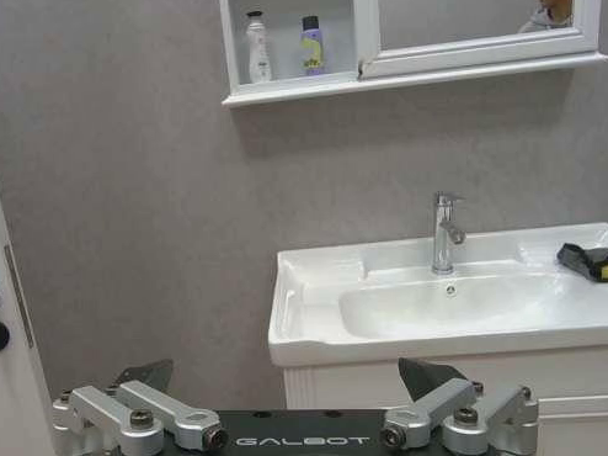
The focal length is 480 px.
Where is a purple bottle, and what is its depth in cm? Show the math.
Position in the image: (312, 44)
Endpoints: (308, 16), (315, 74)
Size in the image = sqrt((315 - 308)^2 + (74 - 16)^2) = 58 px
Actual size: about 11.8 cm
Depth = focal length * actual size / size in the image = 480 * 11.8 / 58 = 97.7 cm
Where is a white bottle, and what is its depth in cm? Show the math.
Position in the image: (257, 47)
Endpoints: (252, 11), (261, 81)
Size in the image = sqrt((261 - 252)^2 + (81 - 11)^2) = 71 px
Actual size: about 14.6 cm
Depth = focal length * actual size / size in the image = 480 * 14.6 / 71 = 98.7 cm
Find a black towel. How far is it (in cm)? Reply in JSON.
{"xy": [600, 264], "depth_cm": 98.2}
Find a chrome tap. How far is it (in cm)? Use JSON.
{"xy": [441, 231], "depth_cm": 110.8}
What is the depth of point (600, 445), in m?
0.813
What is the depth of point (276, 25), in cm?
109.9
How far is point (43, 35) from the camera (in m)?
1.140
